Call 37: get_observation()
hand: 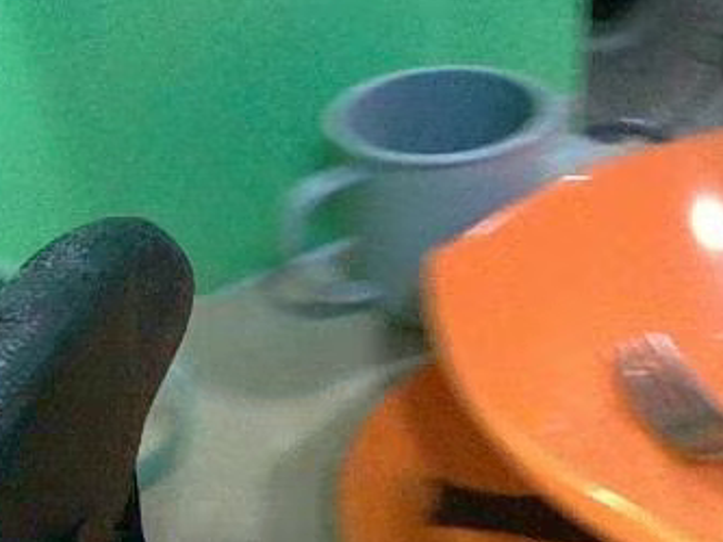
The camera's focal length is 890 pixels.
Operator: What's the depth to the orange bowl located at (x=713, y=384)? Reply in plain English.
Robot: Around 28.1 centimetres.
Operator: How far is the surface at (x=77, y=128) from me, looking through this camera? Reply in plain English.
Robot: About 31.0 centimetres from the camera.
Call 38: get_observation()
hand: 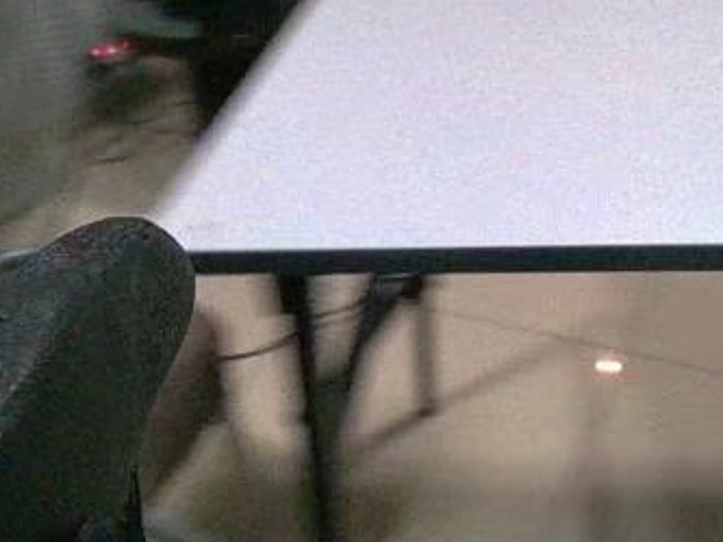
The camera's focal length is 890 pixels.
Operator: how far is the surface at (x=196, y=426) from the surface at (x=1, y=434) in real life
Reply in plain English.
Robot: Around 78.8 centimetres, point to point.
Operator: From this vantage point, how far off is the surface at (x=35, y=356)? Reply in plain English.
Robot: 6.9 centimetres, roughly.
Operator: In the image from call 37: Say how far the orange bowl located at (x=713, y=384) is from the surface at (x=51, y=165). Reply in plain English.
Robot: Around 23.2 centimetres, point to point.
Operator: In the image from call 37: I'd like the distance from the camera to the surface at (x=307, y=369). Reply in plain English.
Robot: Roughly 33.0 centimetres.
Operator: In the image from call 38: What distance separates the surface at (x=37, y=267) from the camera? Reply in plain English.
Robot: The depth is 7.9 centimetres.
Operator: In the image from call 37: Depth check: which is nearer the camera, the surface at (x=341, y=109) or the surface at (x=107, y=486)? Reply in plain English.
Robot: The surface at (x=107, y=486) is nearer.
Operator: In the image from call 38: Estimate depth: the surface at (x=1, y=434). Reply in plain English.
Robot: It's 6.4 centimetres away.
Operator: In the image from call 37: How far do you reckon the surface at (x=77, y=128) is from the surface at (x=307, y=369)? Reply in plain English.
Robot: Around 11.8 centimetres, point to point.
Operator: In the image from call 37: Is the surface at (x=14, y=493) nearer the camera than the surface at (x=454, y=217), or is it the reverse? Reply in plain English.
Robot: Looks like the surface at (x=14, y=493).
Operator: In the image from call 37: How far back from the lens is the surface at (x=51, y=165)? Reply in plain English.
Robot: Its depth is about 31.2 centimetres.
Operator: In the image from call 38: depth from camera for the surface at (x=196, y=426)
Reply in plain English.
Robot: The surface at (x=196, y=426) sits about 83.2 centimetres away.
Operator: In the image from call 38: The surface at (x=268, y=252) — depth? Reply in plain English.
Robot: 44.4 centimetres from the camera.
